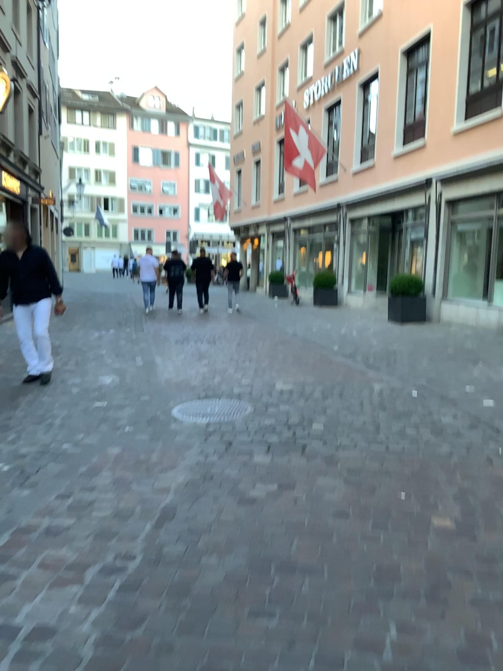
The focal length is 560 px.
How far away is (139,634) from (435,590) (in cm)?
114

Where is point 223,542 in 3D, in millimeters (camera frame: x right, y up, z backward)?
(-125, -966, -2516)

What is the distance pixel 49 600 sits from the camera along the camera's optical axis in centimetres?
206

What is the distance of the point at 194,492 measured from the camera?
10.1 feet

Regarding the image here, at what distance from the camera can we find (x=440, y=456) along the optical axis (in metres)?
3.84

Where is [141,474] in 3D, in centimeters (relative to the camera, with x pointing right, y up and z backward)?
(-66, -88, -336)

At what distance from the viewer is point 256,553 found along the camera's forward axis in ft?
7.96

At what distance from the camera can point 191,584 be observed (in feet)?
7.14

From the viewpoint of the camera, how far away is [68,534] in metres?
2.59

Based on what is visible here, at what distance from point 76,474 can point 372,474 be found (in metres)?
1.80

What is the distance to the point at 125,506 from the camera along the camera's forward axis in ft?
9.53

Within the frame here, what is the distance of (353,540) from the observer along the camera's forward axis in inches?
101

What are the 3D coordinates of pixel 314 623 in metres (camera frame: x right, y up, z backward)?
(0.22, -1.03, -1.95)

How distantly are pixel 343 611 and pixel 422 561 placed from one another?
1.80 feet

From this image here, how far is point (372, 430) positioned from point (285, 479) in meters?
1.37

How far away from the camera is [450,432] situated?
14.5ft
